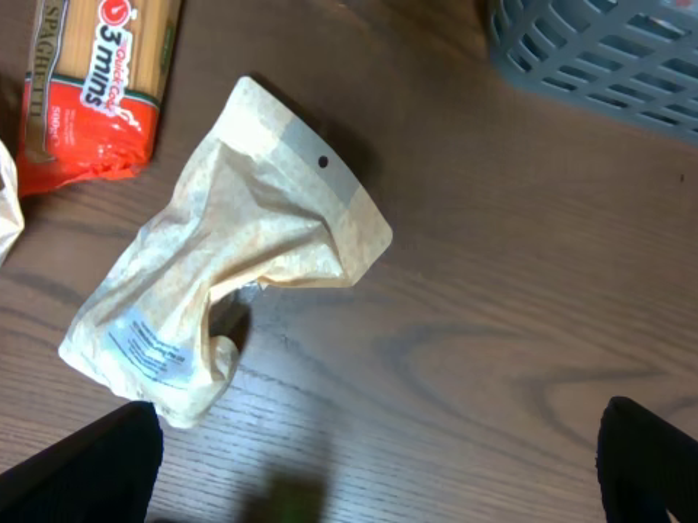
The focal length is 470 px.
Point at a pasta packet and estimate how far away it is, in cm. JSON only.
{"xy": [103, 38], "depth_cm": 28.6}
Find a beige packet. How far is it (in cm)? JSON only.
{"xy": [271, 220], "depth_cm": 28.9}
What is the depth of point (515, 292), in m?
0.345
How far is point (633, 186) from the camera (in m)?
0.349
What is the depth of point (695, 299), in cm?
35.5
